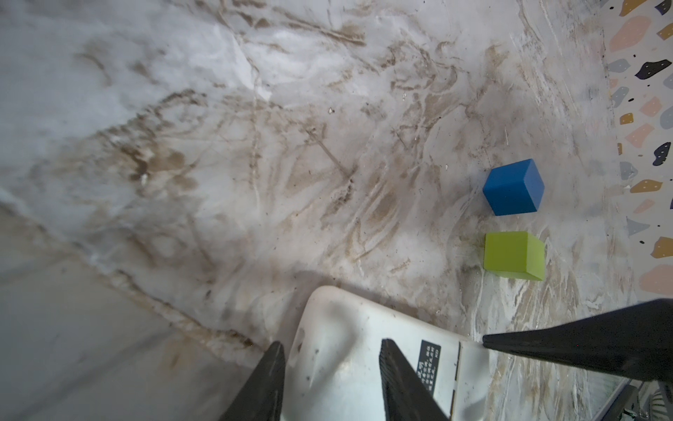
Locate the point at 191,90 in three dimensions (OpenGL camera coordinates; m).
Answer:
(-0.058, 0.050, -0.098)

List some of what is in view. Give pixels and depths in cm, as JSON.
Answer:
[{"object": "blue cube", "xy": [514, 188], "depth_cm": 18.7}, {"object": "remote", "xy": [342, 379], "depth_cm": 10.2}, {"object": "green cube", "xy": [514, 255], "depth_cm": 17.9}]

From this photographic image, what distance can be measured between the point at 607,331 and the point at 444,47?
203 millimetres

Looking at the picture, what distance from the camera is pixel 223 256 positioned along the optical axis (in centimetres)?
9.9

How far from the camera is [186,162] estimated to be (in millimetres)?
95

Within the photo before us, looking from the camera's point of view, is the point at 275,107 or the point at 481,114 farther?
the point at 481,114

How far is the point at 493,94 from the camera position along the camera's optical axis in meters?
0.230

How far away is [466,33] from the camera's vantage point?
214mm

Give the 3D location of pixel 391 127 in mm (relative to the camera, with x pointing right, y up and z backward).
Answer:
(39, 57, -155)

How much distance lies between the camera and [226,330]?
0.097 metres

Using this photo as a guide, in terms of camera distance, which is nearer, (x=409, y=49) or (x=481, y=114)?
(x=409, y=49)

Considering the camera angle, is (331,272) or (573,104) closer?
(331,272)

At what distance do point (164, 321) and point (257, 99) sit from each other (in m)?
0.095

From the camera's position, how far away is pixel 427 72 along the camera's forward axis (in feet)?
0.590

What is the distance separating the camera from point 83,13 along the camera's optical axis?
83 millimetres

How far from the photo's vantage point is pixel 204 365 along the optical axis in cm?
9.2

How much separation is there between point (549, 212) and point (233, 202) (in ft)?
1.133

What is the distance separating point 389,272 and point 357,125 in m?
0.085
